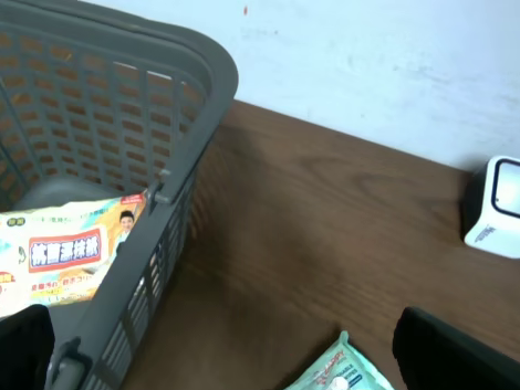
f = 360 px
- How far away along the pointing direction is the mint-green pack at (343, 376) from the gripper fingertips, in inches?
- 7.3 in.
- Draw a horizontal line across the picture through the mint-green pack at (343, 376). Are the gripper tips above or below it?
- In the picture, the gripper tips are above the mint-green pack at (343, 376).
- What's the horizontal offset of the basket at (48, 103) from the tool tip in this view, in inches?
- Best guess: 7.7 in to the left.
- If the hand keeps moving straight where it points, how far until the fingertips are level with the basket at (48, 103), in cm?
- About 33.8 cm.
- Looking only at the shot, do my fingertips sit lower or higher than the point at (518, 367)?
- The fingertips are higher in the shot.
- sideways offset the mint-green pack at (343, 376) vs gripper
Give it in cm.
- That's 12.9 cm to the right.
